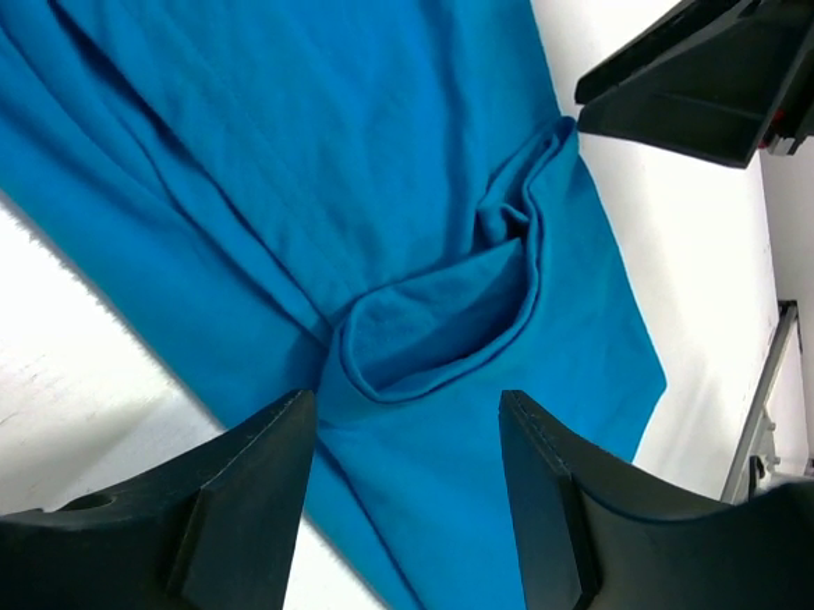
So if I just push forward from here, do I pass within 0.028 m of the cloth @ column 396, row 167? Write 1 for yes and 0 for no.

1

How far is the cloth from me, looking through this camera?

roughly 0.193 m

